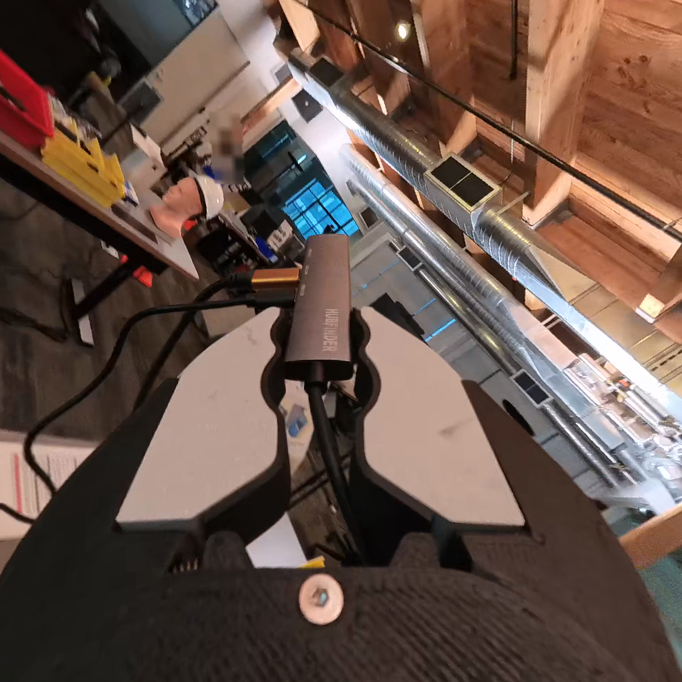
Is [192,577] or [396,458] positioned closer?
[192,577]

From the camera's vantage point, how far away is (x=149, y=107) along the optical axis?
9.402 feet

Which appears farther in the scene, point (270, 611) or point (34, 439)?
point (34, 439)

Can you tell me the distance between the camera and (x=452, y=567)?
0.219ft

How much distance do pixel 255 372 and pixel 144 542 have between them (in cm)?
4.4

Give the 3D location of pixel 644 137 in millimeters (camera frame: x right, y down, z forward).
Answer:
(1918, -1302, 2527)

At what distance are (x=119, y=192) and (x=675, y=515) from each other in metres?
3.87

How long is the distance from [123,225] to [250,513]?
1.88m

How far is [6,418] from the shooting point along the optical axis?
1.44 m

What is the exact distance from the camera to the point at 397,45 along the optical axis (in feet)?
13.66

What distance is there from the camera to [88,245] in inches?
109.27

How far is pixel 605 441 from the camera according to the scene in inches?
201.72

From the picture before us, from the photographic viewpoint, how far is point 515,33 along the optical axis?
9.067 ft

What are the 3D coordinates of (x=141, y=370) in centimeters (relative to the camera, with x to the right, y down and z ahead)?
(-132.6, 19.7, 239.3)

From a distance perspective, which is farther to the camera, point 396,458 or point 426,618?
point 396,458

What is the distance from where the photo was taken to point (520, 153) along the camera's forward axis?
3675mm

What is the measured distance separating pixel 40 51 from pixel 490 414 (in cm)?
287.0

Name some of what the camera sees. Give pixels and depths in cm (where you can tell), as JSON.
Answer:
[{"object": "grey USB hub", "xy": [321, 307], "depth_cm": 13.2}, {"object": "black plug", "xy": [265, 300]}]
